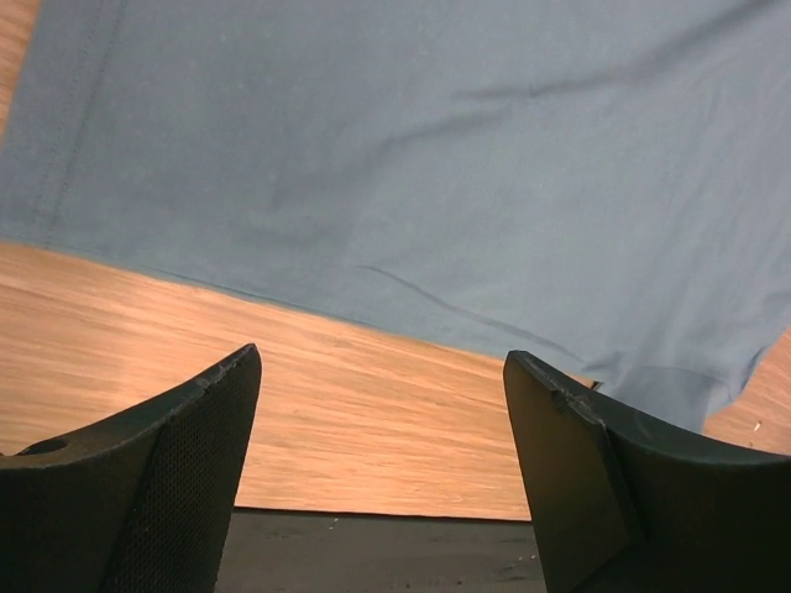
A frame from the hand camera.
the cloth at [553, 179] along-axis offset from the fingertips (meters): 0.164
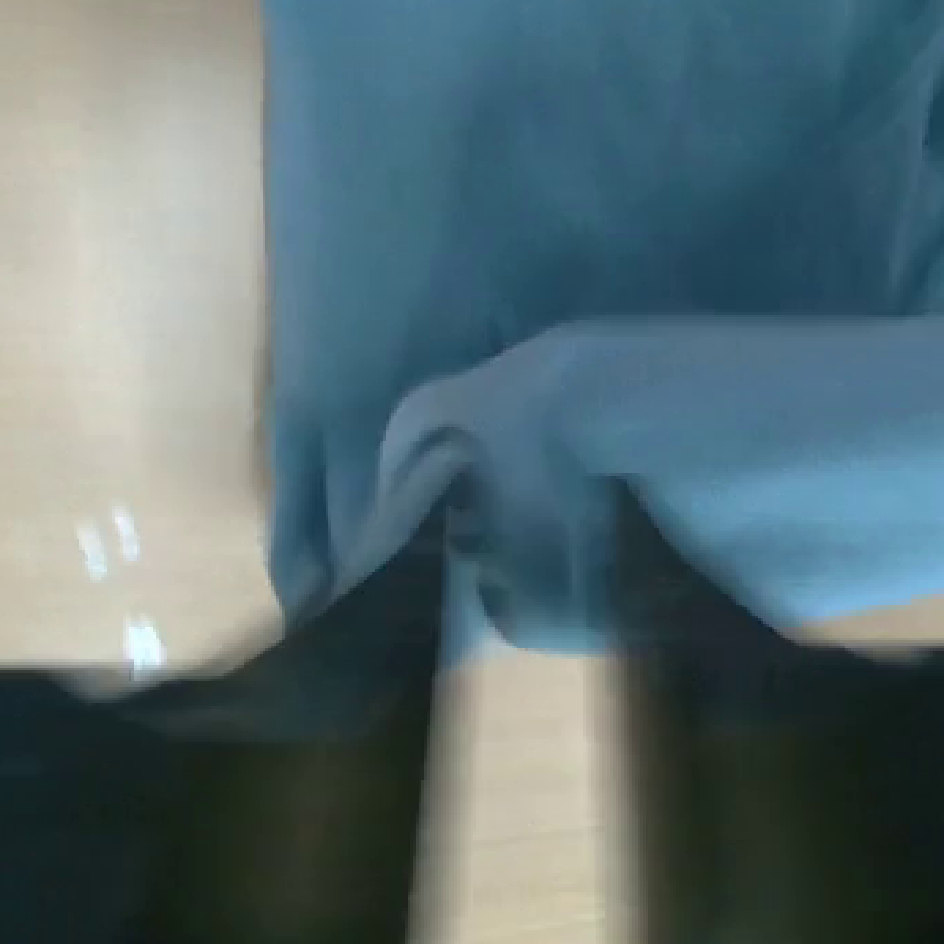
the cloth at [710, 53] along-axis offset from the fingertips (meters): 0.165
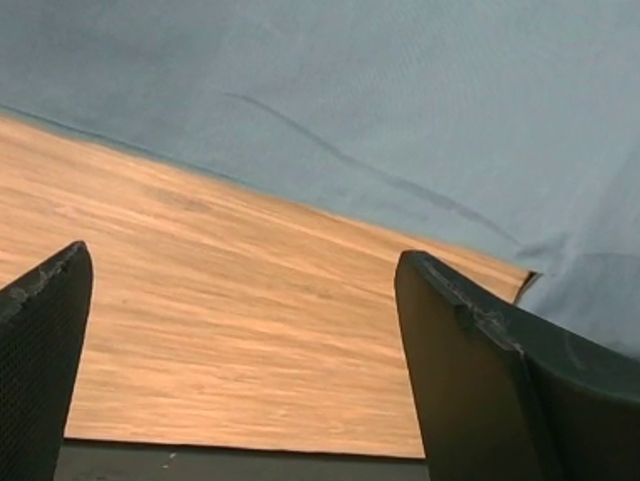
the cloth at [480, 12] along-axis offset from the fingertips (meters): 0.155
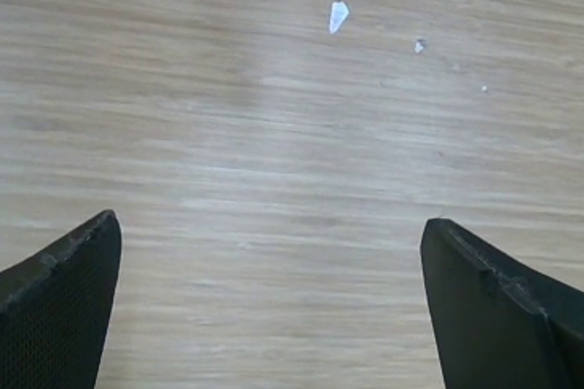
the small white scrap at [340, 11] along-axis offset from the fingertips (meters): 0.173
